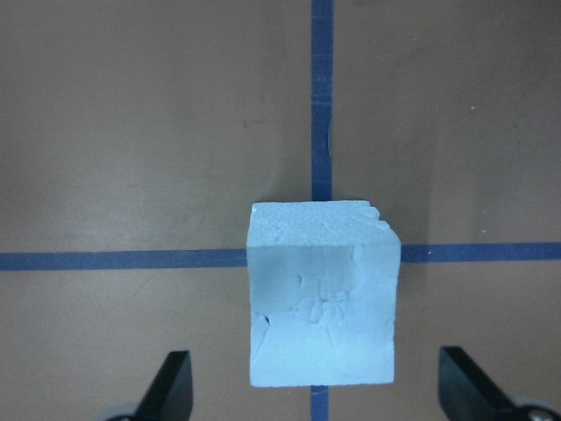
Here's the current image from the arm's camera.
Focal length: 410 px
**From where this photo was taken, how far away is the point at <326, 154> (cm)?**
19.7

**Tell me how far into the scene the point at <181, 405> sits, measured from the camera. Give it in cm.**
13.2

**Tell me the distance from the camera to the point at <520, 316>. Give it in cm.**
22.2

